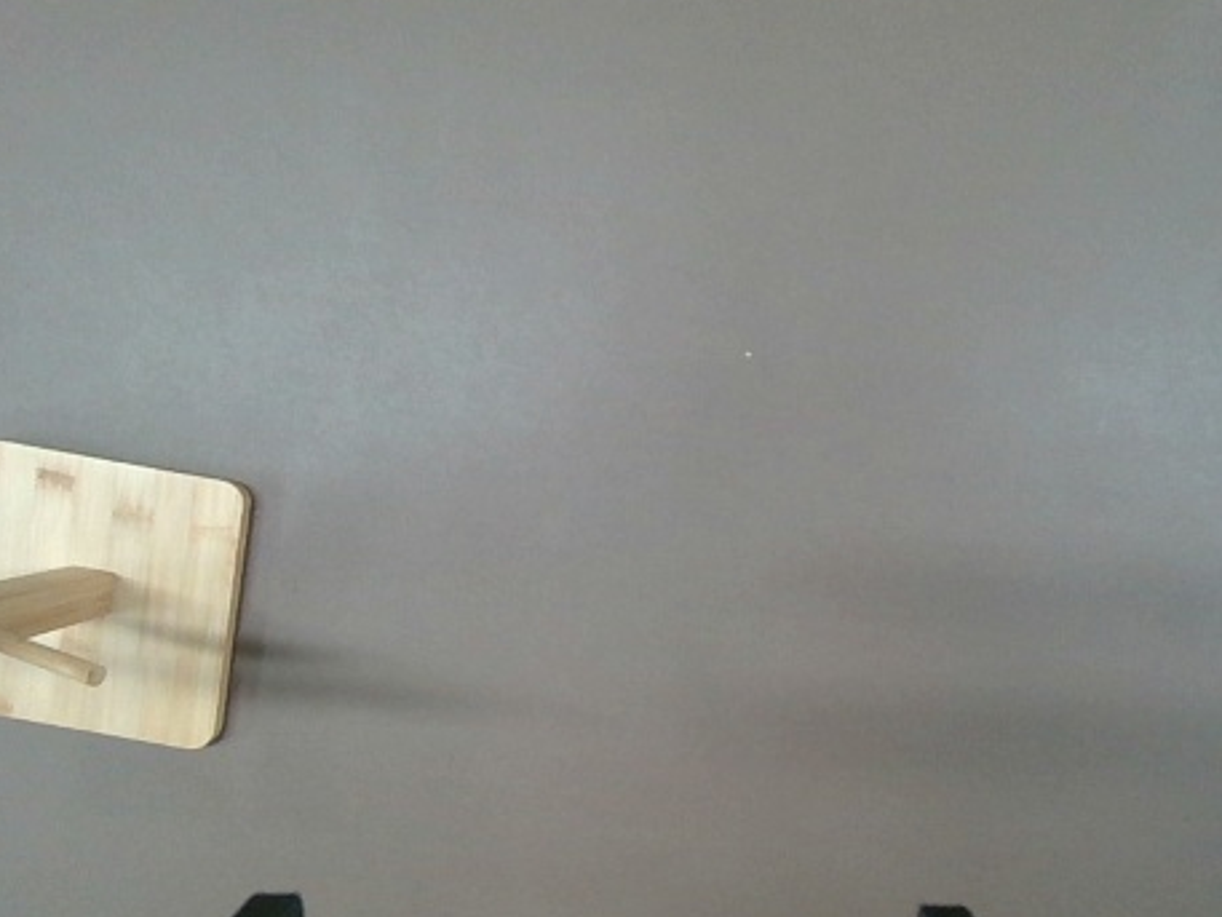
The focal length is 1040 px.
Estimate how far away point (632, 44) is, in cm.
57.8
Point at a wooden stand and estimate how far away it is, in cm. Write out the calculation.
Location: (113, 560)
Edges: (13, 714), (47, 449)
Apparent size = sqrt((47 - 13)**2 + (714 - 449)**2) = 267 px
True size ~ 15.8 cm
Depth = focal length * true size / apparent size = 1040 * 15.8 / 267 = 61.5 cm
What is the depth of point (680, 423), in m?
0.60
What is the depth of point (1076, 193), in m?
0.59
